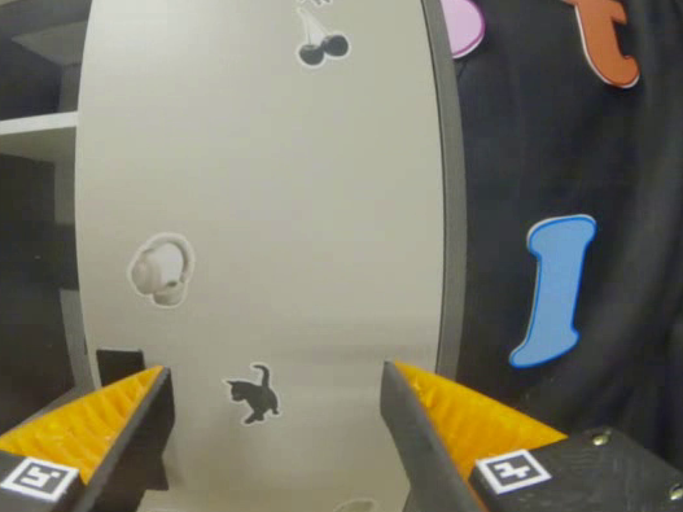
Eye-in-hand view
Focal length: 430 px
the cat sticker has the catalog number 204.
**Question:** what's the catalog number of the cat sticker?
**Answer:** 204

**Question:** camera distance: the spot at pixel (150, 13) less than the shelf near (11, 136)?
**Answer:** yes

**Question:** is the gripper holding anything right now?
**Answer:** no, there's nothing between its fingers.

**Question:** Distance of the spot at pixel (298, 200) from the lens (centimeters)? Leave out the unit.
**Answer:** 25.9

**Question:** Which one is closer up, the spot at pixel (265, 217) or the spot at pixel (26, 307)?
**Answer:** spot at pixel (265, 217)

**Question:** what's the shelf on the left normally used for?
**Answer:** storing or displaying things

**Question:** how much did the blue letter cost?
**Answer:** can't tell from the photo

